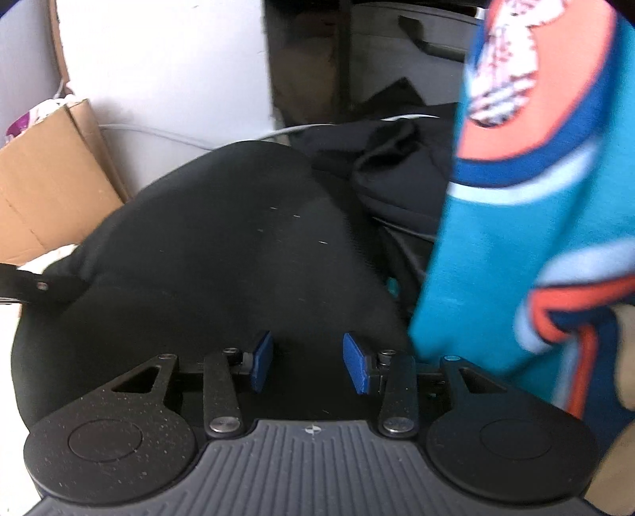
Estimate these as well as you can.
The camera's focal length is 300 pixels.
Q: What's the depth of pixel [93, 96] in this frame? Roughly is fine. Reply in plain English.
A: Estimated at 22 cm.
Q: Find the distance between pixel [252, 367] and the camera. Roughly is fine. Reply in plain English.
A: The camera is 9 cm from pixel [252, 367].
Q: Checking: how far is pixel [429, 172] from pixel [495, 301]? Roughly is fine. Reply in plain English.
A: Estimated: 19 cm.
